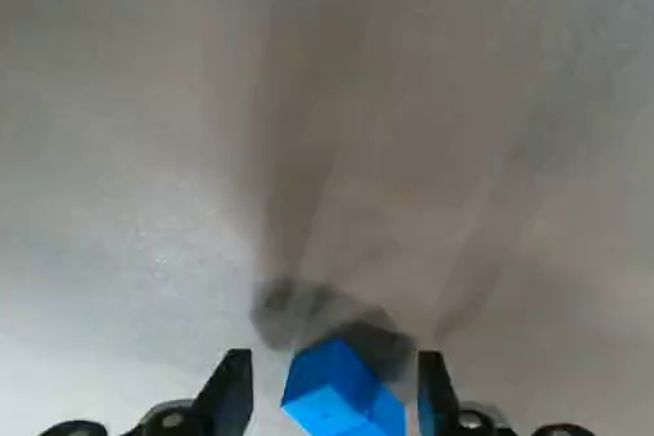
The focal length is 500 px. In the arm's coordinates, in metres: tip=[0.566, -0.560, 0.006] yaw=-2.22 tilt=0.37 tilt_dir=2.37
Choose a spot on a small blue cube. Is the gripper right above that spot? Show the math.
Small blue cube: at (341, 404)
Going straight down, the gripper lands at: (336, 373)
Gap right in the picture ≈ 0.002 m
Gap up in the picture ≈ 0.003 m
Picture right, in the arm's axes = (cos(yaw), sin(yaw)) = (cos(-2.22), sin(-2.22)) = (-0.605, -0.797)
Picture up, in the arm's axes = (-sin(yaw), cos(yaw)) = (0.797, -0.605)
Move = gap right * picture right + gap up * picture up = 0.002 * (-0.605, -0.797) + 0.003 * (0.797, -0.605) = (0.001, -0.003) m
New position = tip + move = (0.566, -0.560) + (0.001, -0.003) = (0.567, -0.563) m
Distance to move = sqrt(0.001^2 + (-0.003)^2) = 0.003 m
Lined up (within 0.02 m)? 0.003 < 0.02, so yes
